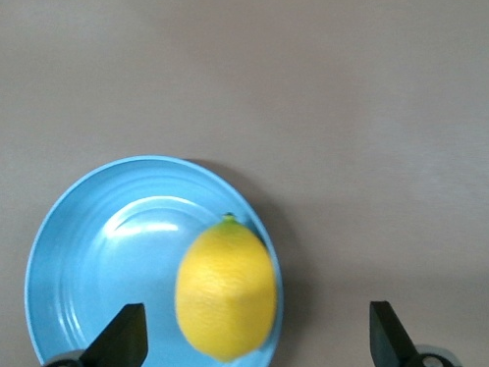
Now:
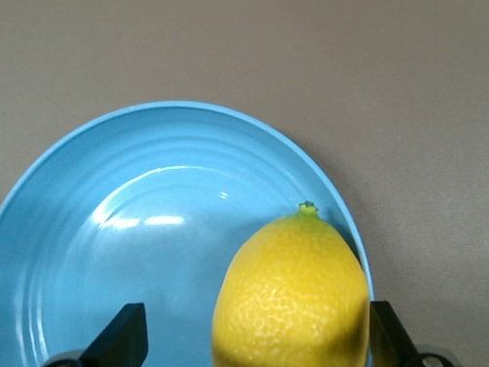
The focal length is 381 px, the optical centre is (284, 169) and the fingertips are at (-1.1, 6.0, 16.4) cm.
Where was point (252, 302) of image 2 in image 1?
[192, 283]
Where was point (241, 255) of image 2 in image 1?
[187, 254]
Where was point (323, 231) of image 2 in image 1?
[235, 231]
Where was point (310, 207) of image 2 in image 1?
[230, 216]
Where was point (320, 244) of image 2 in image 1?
[231, 241]
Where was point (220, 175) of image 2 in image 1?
[176, 200]
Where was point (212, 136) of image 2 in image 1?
[166, 176]
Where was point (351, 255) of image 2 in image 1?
[256, 244]
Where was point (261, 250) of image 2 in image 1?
[196, 250]
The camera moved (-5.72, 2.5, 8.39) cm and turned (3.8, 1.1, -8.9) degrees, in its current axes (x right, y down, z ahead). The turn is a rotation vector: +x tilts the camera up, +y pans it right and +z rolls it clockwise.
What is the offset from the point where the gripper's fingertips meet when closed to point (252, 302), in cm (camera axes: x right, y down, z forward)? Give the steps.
In image 1: (192, 283)
Lens distortion: small
With the camera's turn undone = (192, 283) rotated by (-3.8, -1.1, 8.9) degrees = (163, 295)
Parallax in x = 163 − 252 = -89 px
Pixels from centre = 163 − 284 = -121 px
Depth = (focal length × move right − pixels from centre × move ahead) ÷ parallax = (381 × (-5.72) − (-121) × 8.39) ÷ (-89) = (-2179.32 − (-1015.19)) ÷ (-89) = -1164.13 ÷ (-89) = 13.1 cm
Right of the camera = (x − centre x) × depth ÷ focal length = (252 − 284) × 13.1 ÷ 381 = -1.1 cm
Down from the camera = (y − centre y) × depth ÷ focal length = (302 − 169) × 13.1 ÷ 381 = 4.6 cm
From the fingertips = (right, down, depth) − fingertips = (-1.1, 4.6, 13.1) − (-1.1, 6.0, 16.4) = (0.0, -1.4, -3.3) cm
Between the fingers? maybe
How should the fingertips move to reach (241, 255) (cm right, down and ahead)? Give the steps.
In image 1: (187, 254)
Lens distortion: small
With the camera's turn undone = (187, 254) rotated by (-3.8, -1.1, 8.9) degrees = (163, 264)
Parallax in x = 163 − 241 = -78 px
Pixels from centre = 163 − 284 = -121 px
Depth = (focal length × move right − pixels from centre × move ahead) ÷ parallax = (381 × (-5.72) − (-121) × 8.39) ÷ (-78) = (-2179.32 − (-1015.19)) ÷ (-78) = -1164.13 ÷ (-78) = 14.9 cm
Right of the camera = (x − centre x) × depth ÷ focal length = (241 − 284) × 14.9 ÷ 381 = -1.7 cm
Down from the camera = (y − centre y) × depth ÷ focal length = (255 − 169) × 14.9 ÷ 381 = 3.4 cm
From the fingertips = (right, down, depth) − fingertips = (-1.7, 3.4, 14.9) − (-1.1, 6.0, 16.4) = (-0.6, -2.6, -1.5) cm
Between the fingers? no
